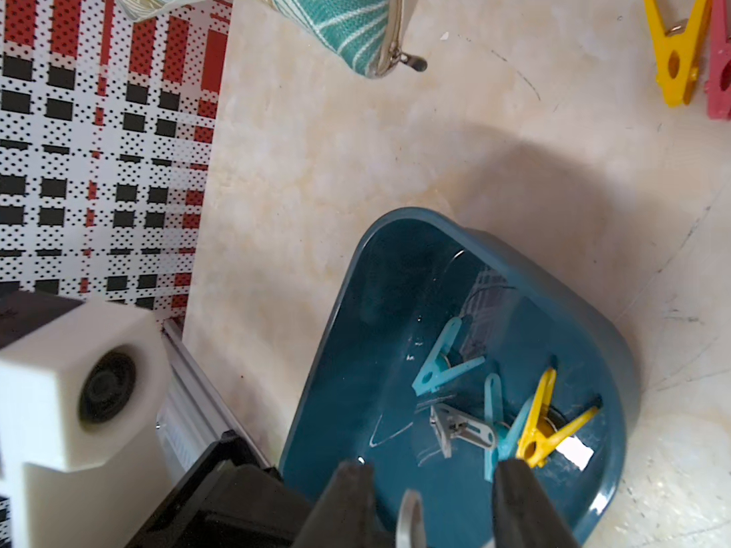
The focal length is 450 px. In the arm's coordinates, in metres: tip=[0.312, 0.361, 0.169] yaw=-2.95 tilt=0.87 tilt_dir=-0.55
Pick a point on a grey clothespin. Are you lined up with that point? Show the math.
Grey clothespin: at (409, 535)
Going straight down, the gripper lands at: (605, 411)
Offset right in the image ≈ -0.020 m
Offset up in the image ≈ -0.016 m
Image right, in the arm's axes = (cos(yaw), sin(yaw)) = (cos(-2.95), sin(-2.95)) = (-0.982, -0.190)
Image up, in the arm's axes = (-sin(yaw), cos(yaw)) = (0.190, -0.982)
Move = offset right · image right + offset up · image up = -0.020 · (-0.982, -0.190) + (-0.016) · (0.190, -0.982) = (0.017, 0.020) m
Target = tip + move = (0.312, 0.361) + (0.017, 0.020) = (0.329, 0.381) m
Distance to move = √(0.017² + 0.020²) = 0.026 m
Lined up (within 0.02 m)? 0.026 ≥ 0.02, so no
